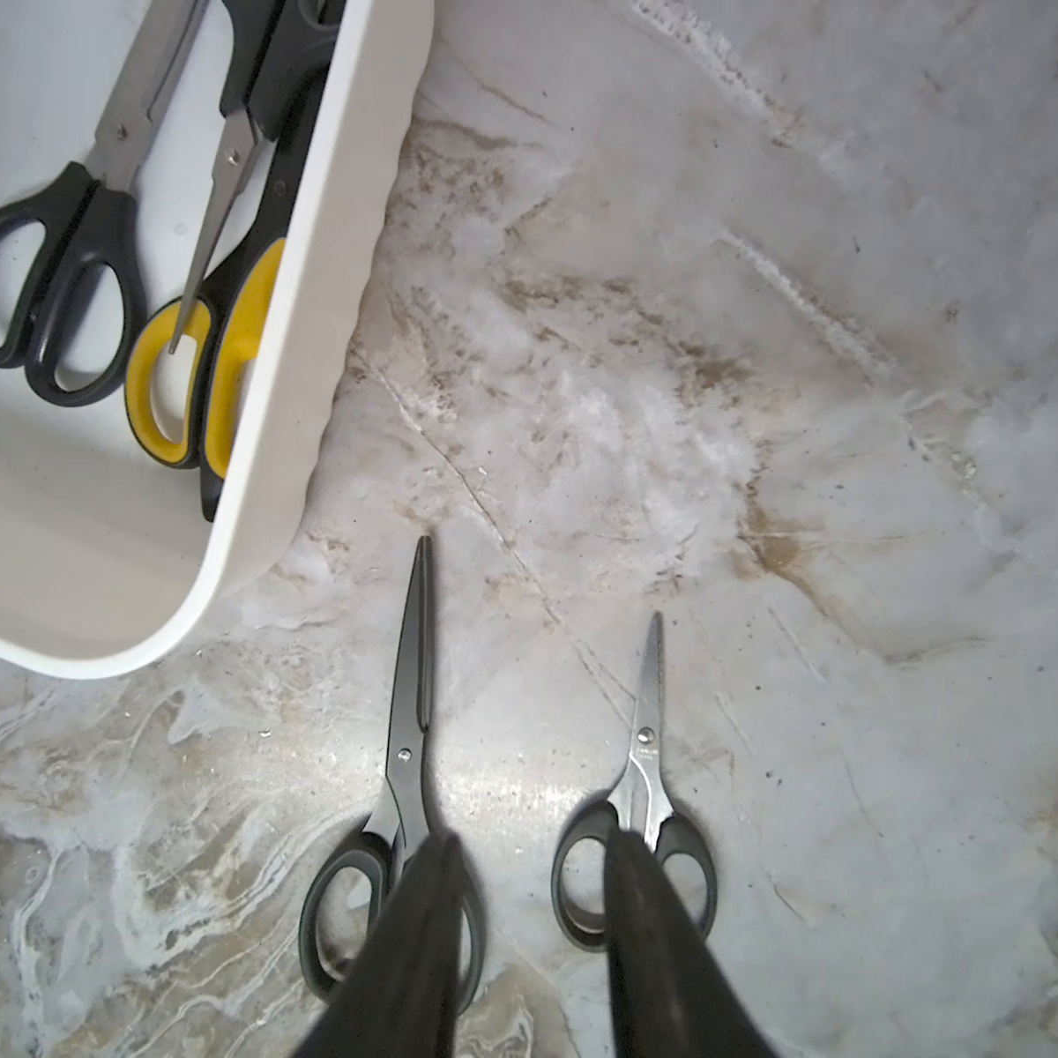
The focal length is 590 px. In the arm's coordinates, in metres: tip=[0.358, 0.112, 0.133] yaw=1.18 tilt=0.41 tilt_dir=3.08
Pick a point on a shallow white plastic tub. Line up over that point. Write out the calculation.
Shallow white plastic tub: pixel (80, 516)
Spot straight below the gripper: (585, 649)
Offset right in the image: about -0.196 m
Offset up in the image: about 0.042 m
Image right, in the arm's axes = (cos(yaw), sin(yaw)) = (cos(1.18), sin(1.18)) = (0.381, 0.925)
Image up, in the arm's axes = (-sin(yaw), cos(yaw)) = (-0.925, 0.381)
Move = offset right * image right + offset up * image up = -0.196 * (0.381, 0.925) + 0.042 * (-0.925, 0.381) = (-0.114, -0.165) m
New position = tip + move = (0.358, 0.112) + (-0.114, -0.165) = (0.244, -0.053) m
Length of the move = sqrt((-0.114)^2 + (-0.165)^2) = 0.201 m
Lined up before moving (within 0.02 m)? 0.201 >= 0.02, so no
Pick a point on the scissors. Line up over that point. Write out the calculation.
Scissors: pixel (638, 809)
Spot straight below the gripper: (585, 649)
Offset right in the image: about 0.020 m
Offset up in the image: about -0.054 m
Image right, in the arm's axes = (cos(yaw), sin(yaw)) = (cos(1.18), sin(1.18)) = (0.381, 0.925)
Image up, in the arm's axes = (-sin(yaw), cos(yaw)) = (-0.925, 0.381)
Move = offset right * image right + offset up * image up = 0.020 * (0.381, 0.925) + (-0.054) * (-0.925, 0.381) = (0.058, -0.002) m
New position = tip + move = (0.358, 0.112) + (0.058, -0.002) = (0.416, 0.110) m
Length of the move = sqrt(0.058^2 + (-0.002)^2) = 0.058 m
Lined up before moving (within 0.02 m)? 0.058 >= 0.02, so no
